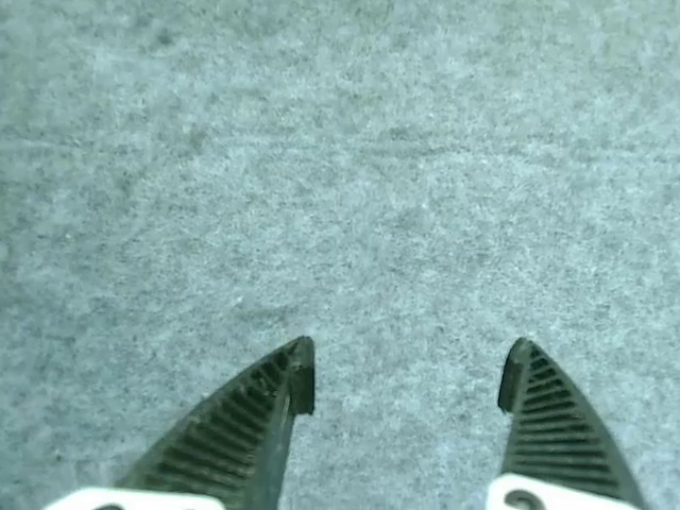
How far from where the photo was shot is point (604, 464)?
0.083 meters

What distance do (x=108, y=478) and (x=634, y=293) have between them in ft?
0.619

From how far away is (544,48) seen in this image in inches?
7.64

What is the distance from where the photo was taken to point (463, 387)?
0.164 meters

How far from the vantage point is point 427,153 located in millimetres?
179

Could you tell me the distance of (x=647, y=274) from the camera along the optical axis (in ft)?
0.589

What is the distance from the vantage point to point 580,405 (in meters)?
0.098

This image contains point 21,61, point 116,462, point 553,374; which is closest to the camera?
point 553,374

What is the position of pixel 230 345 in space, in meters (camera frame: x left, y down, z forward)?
(0.040, 0.029, 0.157)

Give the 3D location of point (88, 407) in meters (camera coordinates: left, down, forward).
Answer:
(0.081, 0.047, 0.148)

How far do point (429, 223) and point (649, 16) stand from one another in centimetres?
13.8

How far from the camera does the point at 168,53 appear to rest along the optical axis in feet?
0.572

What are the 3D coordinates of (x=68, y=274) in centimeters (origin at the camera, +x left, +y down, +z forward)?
(9.2, 0.6, 15.5)

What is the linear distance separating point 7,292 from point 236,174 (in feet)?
0.266

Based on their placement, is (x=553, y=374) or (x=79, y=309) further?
(x=79, y=309)

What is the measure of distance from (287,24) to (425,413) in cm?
15.0

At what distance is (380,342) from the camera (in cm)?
16.3

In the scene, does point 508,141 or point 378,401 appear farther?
point 508,141

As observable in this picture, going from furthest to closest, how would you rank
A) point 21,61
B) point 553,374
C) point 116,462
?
point 21,61, point 116,462, point 553,374

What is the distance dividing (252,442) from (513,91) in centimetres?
16.2

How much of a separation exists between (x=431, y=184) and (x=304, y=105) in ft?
0.181

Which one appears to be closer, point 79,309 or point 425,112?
point 79,309

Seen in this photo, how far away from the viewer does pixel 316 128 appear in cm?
17.6
